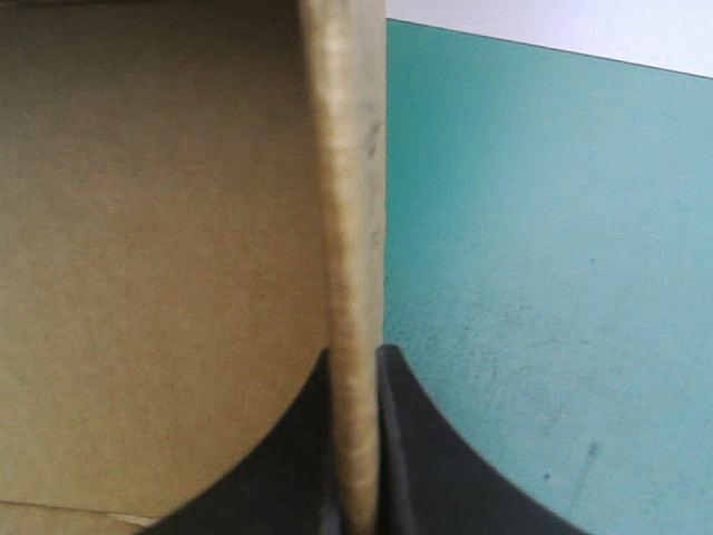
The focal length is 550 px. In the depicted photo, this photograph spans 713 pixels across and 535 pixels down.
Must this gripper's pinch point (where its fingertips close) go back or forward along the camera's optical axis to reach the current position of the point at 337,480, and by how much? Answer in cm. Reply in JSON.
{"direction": "back", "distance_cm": 5.1}

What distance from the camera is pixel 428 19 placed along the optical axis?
1.989 feet

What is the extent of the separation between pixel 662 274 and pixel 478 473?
0.421m

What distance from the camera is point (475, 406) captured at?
0.415 metres

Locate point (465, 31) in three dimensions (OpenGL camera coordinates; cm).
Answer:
(11.7, 22.3, -58.9)

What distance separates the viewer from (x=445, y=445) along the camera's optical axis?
81 mm

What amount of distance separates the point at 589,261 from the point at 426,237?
0.440 feet

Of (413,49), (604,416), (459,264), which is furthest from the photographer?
(413,49)

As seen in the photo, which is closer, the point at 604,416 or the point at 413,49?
the point at 604,416

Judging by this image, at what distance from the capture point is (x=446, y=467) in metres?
0.075

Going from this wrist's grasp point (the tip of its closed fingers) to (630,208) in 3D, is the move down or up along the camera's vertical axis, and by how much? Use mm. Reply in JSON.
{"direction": "up", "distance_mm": 59}

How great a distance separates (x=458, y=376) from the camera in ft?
1.400

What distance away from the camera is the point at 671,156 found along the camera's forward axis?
47.5 cm

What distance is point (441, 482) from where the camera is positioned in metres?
0.071

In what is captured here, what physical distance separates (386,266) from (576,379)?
0.174 metres

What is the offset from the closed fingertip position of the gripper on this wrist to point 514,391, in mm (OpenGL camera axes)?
(118, -80, -291)

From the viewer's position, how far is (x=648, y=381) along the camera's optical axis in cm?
39.9

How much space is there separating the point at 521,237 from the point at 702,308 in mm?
139

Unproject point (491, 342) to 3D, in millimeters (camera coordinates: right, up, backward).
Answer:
(108, -79, -434)

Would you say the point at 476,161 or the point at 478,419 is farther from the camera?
the point at 476,161

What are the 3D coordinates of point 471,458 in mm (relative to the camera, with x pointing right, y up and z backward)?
(16, -31, -78)

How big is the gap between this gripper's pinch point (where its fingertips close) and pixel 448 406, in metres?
0.318

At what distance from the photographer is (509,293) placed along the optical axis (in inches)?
17.65

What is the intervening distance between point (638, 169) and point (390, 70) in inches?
10.33

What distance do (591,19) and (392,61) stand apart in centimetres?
19.7

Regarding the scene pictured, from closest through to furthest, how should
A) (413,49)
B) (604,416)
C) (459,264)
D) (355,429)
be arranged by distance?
(355,429)
(604,416)
(459,264)
(413,49)
